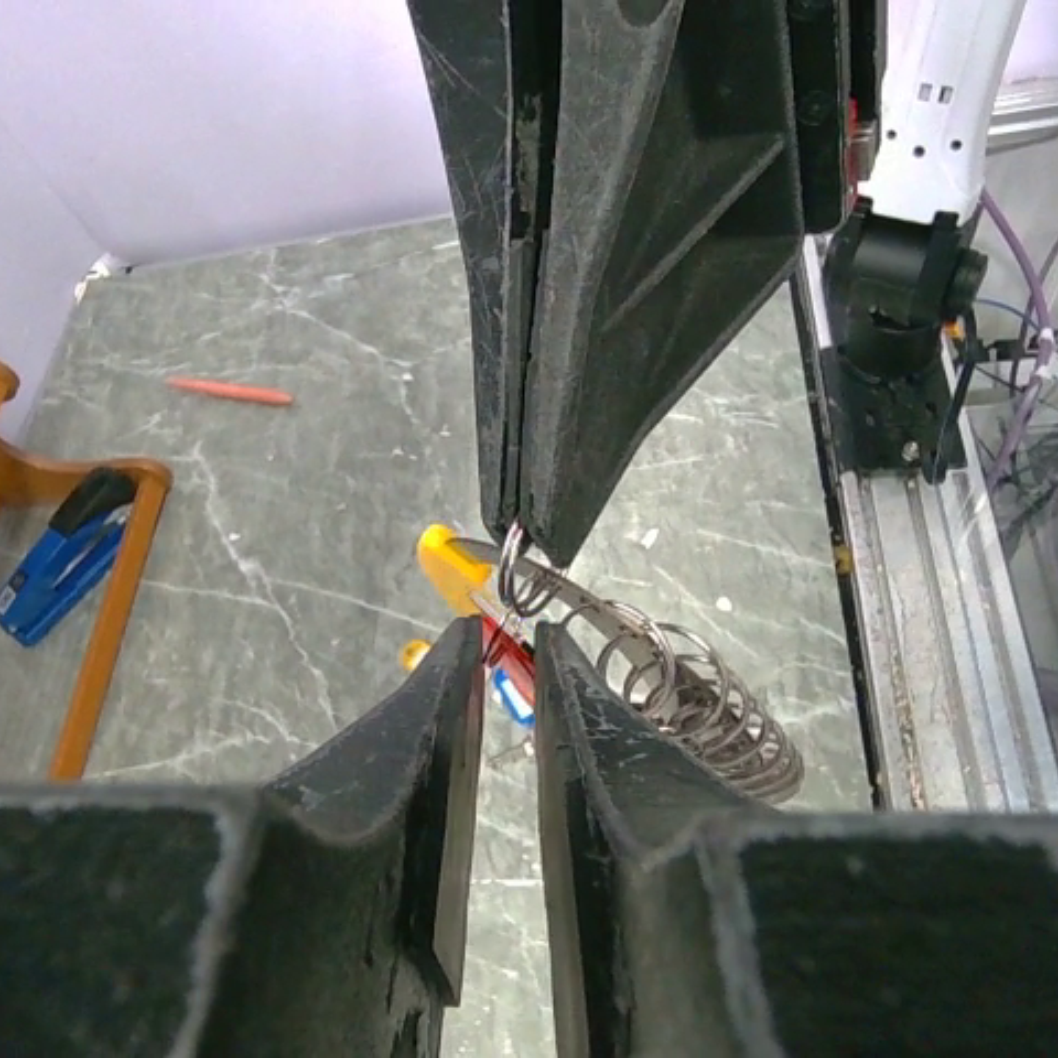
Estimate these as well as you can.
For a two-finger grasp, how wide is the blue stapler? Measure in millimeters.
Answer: Probably around 53 mm.
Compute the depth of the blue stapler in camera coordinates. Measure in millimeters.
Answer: Somewhere near 680 mm.
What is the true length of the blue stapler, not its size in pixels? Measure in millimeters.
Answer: I make the blue stapler about 151 mm.
